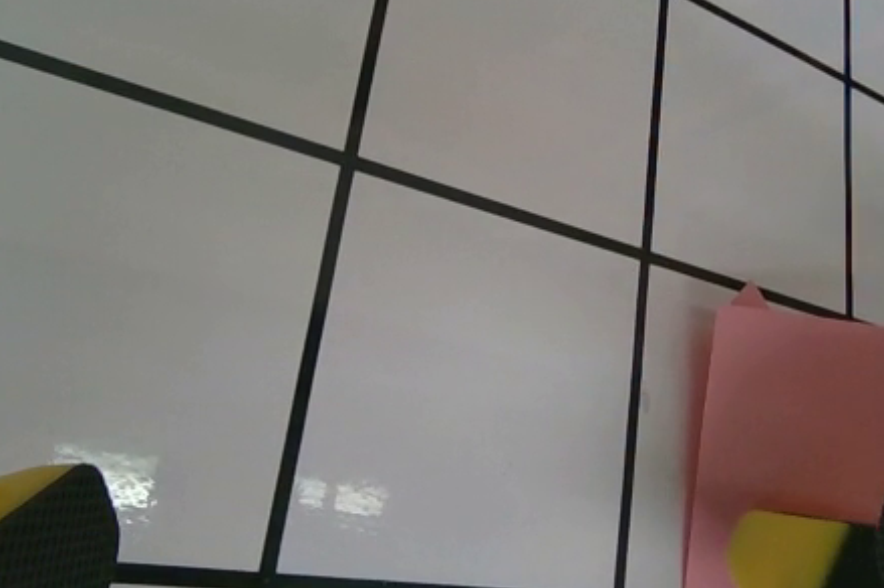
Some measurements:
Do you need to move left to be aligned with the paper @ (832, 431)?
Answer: no
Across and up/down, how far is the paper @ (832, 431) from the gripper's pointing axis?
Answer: 103 mm right, 94 mm down.
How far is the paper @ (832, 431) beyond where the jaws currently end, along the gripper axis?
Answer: 118 mm forward.
